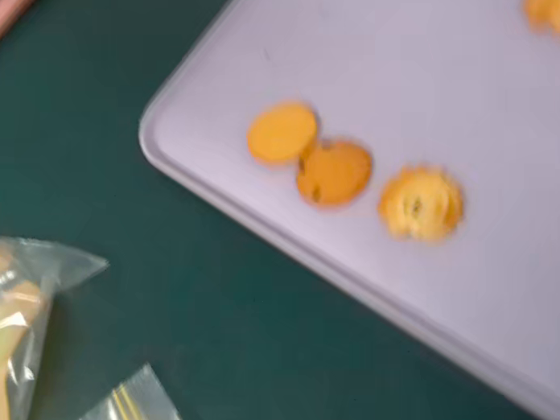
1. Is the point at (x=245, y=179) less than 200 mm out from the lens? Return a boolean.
False
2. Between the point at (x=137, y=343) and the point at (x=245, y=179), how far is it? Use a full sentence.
As the crow flies, the point at (x=245, y=179) to the point at (x=137, y=343) is 122 mm.
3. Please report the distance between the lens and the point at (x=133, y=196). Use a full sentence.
The scene depth at the point at (x=133, y=196) is 377 mm.
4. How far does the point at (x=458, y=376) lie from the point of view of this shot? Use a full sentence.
The point at (x=458, y=376) has a depth from the camera of 297 mm.
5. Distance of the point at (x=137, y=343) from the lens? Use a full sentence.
Along the camera's viewing axis, the point at (x=137, y=343) is 325 mm out.
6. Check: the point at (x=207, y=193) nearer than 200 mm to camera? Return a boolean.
False
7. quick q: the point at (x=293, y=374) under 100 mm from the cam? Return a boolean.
False
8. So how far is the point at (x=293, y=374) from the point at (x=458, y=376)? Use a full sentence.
Going straight from the point at (x=293, y=374) to the point at (x=458, y=376) covers 76 mm.
